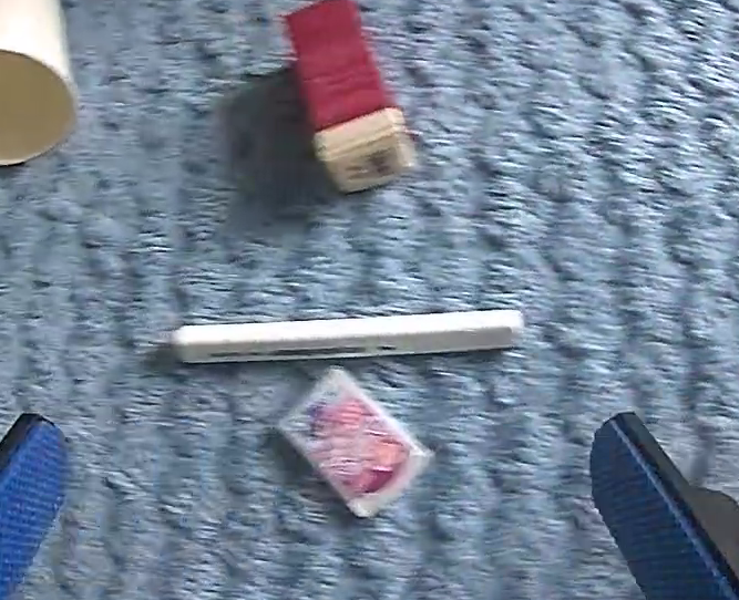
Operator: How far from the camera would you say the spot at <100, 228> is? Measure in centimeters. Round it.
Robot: 27 centimeters.
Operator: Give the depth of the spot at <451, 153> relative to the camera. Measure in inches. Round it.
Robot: Estimated at 10 inches.
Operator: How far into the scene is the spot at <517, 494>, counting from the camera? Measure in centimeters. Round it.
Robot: Estimated at 21 centimeters.
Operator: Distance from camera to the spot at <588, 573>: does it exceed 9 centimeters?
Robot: yep
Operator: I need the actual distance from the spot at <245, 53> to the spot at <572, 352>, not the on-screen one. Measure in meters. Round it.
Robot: About 0.18 meters.
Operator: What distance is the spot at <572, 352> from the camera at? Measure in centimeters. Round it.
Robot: Around 22 centimeters.
